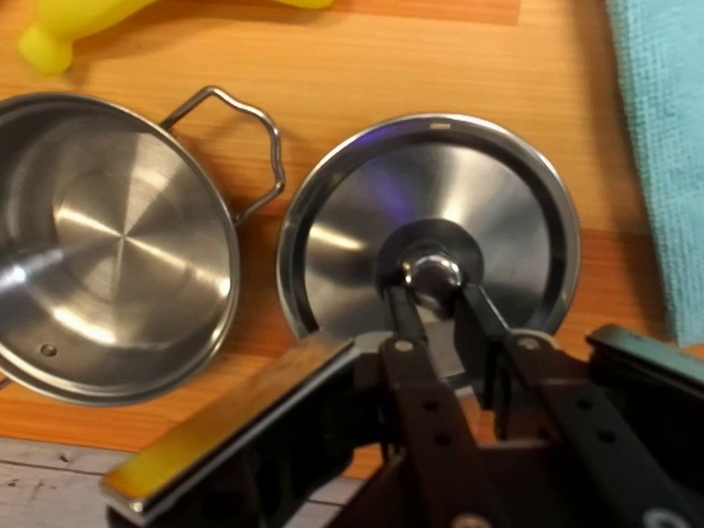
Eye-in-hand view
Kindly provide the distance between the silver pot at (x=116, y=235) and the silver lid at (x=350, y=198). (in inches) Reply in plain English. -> It's about 3.3 in.
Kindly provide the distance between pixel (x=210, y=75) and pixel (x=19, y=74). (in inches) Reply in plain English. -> It's about 2.6 in.
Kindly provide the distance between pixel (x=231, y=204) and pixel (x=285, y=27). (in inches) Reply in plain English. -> It's about 2.4 in.
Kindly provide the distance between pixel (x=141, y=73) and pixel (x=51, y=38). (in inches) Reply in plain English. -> It's about 1.0 in.
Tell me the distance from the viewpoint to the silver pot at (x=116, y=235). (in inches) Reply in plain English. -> Somewhere near 7.4 in.
